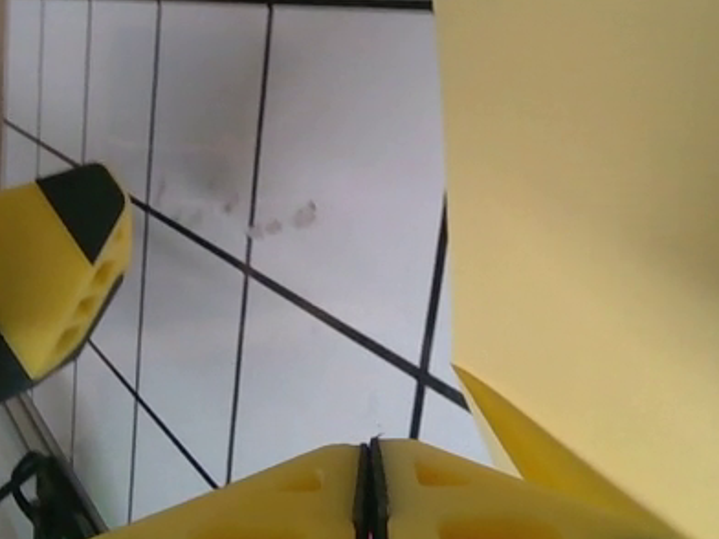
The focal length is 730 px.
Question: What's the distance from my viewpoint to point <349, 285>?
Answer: 0.228 m

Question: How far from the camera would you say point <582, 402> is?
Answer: 0.148 m

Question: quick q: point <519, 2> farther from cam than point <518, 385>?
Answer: no

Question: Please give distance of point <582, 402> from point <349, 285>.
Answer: 0.096 m

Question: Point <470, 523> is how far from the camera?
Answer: 0.072 m

